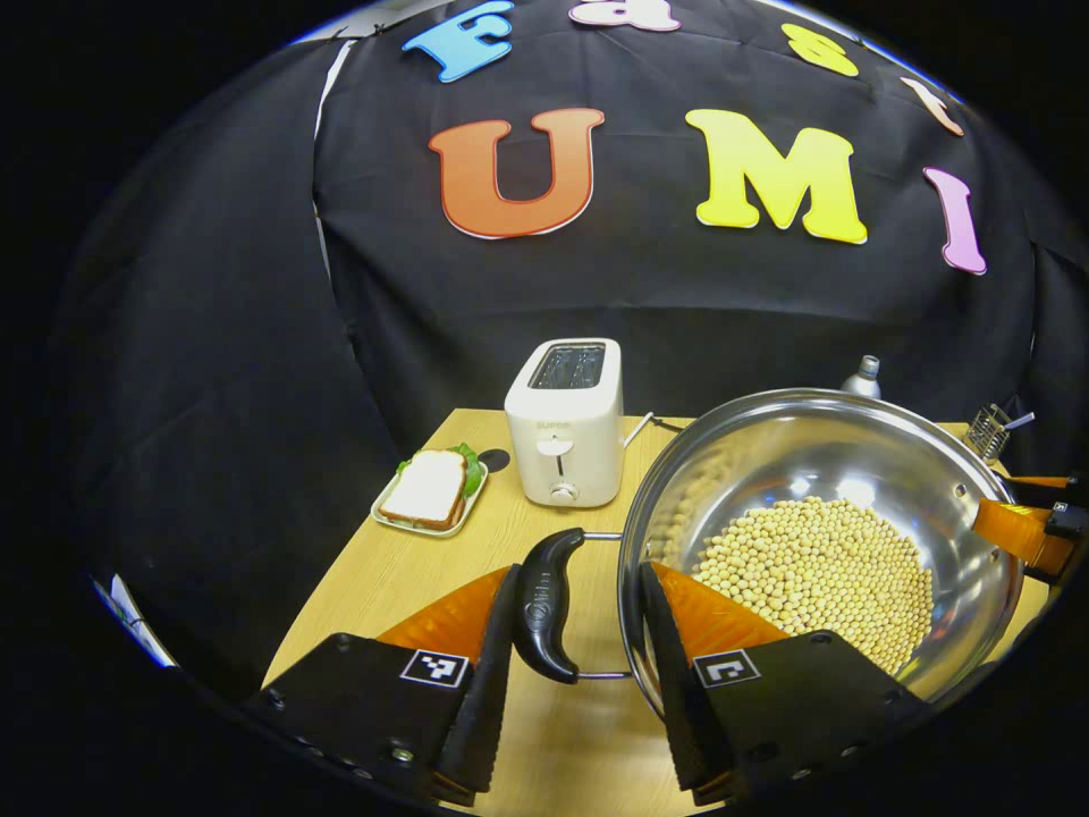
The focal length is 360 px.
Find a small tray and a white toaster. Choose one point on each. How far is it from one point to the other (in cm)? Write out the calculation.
Small tray: at (380, 500), depth ≈ 40.0 cm
White toaster: at (566, 393), depth ≈ 37.9 cm
Offset across the image ≈ 29.0 cm
Depth offset = 40.0 − 37.9 = 2.1 cm
Straight-line distance = √(offset across the image² + depth offset²) = √(29.0² + 2.1²) = 29.1 cm
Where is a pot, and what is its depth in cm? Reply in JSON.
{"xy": [793, 444], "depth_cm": 20.9}
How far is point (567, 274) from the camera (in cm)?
57.5
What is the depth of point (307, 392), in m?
0.522
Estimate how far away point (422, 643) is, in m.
0.076
